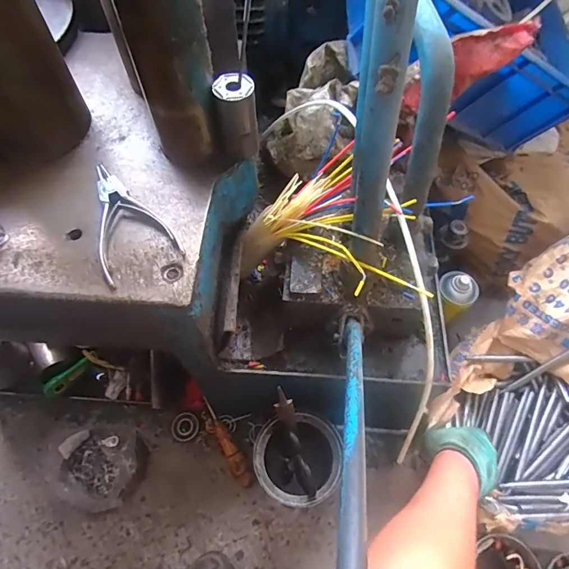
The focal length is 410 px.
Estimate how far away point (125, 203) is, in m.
0.378
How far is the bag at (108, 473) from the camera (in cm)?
65.2
